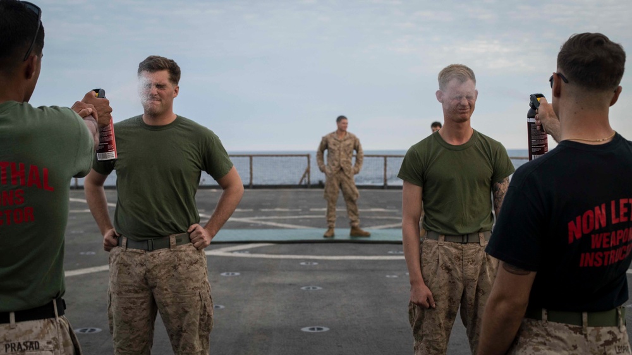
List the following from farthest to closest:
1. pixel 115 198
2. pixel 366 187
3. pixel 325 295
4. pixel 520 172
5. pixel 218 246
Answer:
pixel 366 187 → pixel 115 198 → pixel 218 246 → pixel 325 295 → pixel 520 172

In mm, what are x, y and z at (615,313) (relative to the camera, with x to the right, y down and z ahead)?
(1084, 492, 2256)

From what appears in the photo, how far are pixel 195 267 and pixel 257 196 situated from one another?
745 inches

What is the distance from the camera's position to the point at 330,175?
1238 cm

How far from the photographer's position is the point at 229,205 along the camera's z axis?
13.4ft

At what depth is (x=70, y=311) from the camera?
6949mm

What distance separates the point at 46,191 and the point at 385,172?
25.7 metres

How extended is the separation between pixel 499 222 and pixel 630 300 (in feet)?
19.2

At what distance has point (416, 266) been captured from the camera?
3.68 metres

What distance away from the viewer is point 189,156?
154 inches

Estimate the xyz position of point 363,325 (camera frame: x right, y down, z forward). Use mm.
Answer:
(487, 1513, 6375)

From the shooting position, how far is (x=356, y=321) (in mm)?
6512

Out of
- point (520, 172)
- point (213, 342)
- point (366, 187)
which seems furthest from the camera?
point (366, 187)

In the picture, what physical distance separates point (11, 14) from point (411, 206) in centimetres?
239

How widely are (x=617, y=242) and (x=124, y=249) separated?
2757mm

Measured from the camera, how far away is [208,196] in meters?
22.3

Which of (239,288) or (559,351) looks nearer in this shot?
(559,351)

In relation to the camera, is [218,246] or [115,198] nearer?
[218,246]

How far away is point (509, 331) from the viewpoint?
225 centimetres

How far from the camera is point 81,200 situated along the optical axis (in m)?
20.7

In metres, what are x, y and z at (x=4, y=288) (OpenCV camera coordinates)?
(-1.13, 0.40, 2.26)

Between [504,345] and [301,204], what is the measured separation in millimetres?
17011
